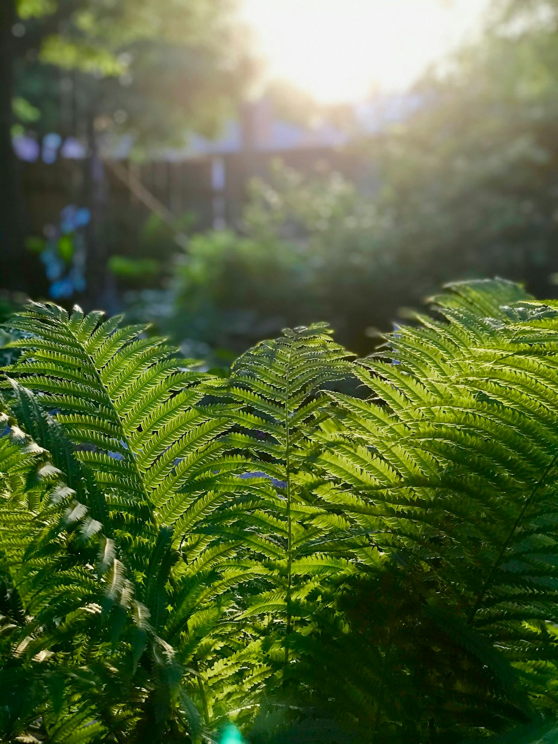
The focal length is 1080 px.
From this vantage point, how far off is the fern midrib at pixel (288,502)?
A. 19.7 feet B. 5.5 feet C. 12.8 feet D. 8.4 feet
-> B
